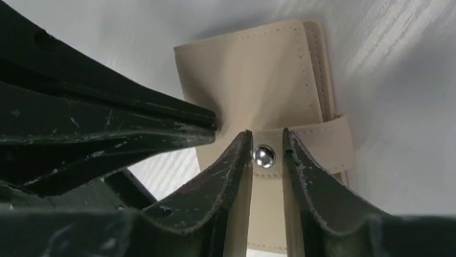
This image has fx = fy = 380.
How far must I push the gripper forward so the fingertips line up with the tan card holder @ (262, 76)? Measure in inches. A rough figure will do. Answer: 1 inch forward.
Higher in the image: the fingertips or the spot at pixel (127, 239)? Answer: The fingertips are higher in the image.
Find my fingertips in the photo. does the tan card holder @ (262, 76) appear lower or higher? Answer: The tan card holder @ (262, 76) is higher in the photo.
